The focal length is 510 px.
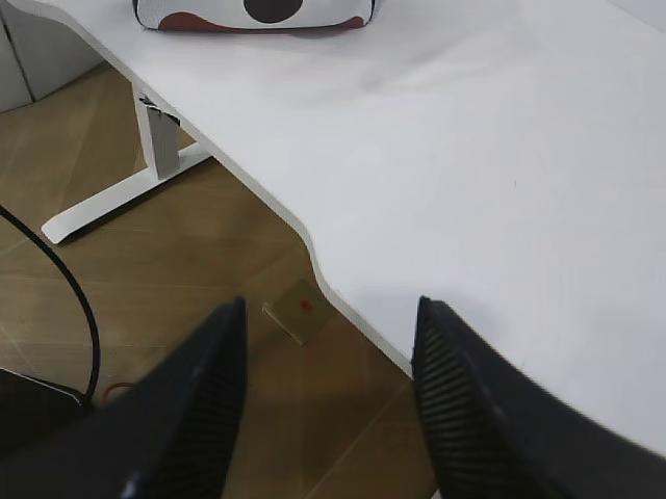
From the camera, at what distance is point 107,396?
1.07 meters

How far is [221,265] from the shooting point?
4.261ft

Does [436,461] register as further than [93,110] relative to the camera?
No

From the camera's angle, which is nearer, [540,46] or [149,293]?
[540,46]

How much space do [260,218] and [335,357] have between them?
441 mm

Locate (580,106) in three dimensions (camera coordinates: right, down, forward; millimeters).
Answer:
(249, -126, 524)

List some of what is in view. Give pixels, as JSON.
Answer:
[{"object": "black cable", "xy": [80, 293]}]

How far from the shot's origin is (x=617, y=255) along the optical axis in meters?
0.42

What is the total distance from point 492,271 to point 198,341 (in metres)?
0.32

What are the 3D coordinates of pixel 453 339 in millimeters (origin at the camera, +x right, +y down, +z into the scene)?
(22, 21, 97)

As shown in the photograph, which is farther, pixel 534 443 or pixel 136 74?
pixel 136 74

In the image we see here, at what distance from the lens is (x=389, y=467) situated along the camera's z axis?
107.1 centimetres

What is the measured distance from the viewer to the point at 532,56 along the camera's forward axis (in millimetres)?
563

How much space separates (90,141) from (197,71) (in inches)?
46.48

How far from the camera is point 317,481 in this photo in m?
1.04

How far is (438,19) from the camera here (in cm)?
57.6

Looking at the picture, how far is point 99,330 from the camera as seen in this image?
1.15 meters

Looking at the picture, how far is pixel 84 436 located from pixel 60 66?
1777mm
